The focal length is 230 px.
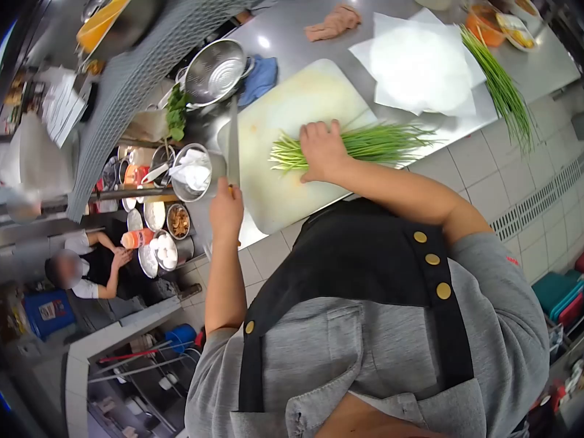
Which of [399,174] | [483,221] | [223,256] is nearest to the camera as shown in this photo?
[483,221]

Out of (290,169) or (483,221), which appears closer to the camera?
(483,221)

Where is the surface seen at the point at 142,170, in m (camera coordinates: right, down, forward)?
(-0.504, -0.161, 0.618)

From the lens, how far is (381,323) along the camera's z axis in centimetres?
17.0

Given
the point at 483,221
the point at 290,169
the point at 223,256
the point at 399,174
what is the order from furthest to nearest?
the point at 290,169, the point at 223,256, the point at 399,174, the point at 483,221

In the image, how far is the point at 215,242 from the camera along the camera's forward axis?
0.434m

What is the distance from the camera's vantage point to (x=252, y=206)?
1.919 feet

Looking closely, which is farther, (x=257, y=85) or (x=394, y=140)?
(x=257, y=85)

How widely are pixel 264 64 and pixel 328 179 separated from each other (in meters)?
0.401

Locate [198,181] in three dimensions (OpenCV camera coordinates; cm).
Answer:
(-26.7, -10.6, 59.8)

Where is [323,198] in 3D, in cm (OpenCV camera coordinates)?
(7.4, -4.8, 52.1)

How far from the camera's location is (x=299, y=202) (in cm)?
53.2

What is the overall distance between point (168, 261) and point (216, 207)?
1.440ft

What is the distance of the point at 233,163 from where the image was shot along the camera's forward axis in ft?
1.691

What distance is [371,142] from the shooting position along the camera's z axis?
0.441 m

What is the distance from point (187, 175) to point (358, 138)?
0.472 m

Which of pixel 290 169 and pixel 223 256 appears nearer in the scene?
pixel 223 256

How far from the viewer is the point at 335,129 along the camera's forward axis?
424mm

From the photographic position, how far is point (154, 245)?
29.27 inches

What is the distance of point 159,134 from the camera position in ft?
1.949

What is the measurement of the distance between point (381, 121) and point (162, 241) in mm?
795

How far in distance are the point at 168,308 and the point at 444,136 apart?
210.8 centimetres

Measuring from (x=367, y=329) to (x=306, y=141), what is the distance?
0.377 m
